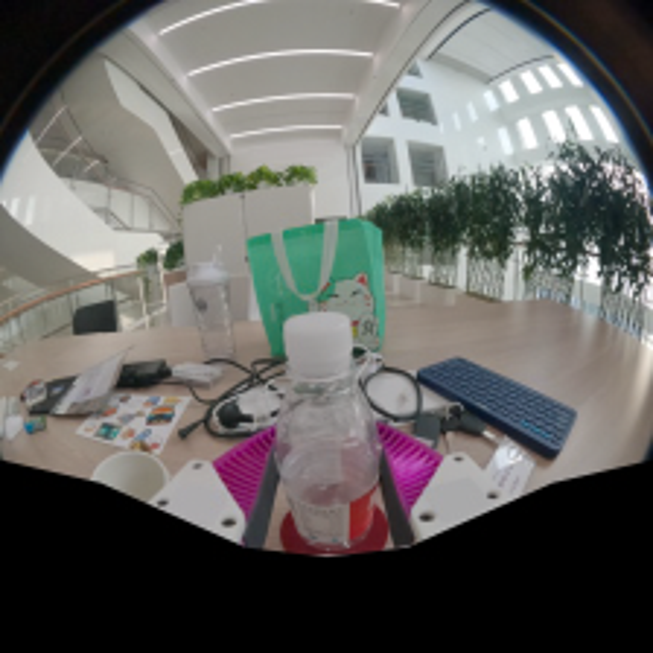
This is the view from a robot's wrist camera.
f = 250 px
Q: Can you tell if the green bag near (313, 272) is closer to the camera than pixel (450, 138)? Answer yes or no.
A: Yes
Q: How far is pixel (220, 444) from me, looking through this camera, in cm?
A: 23.4 centimeters
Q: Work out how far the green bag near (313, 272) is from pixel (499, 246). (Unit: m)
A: 2.569 meters
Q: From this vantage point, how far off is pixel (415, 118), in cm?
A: 474.1 centimeters
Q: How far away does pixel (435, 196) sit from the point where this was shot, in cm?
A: 288.7 centimeters
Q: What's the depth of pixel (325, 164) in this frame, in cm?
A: 611.6 centimeters
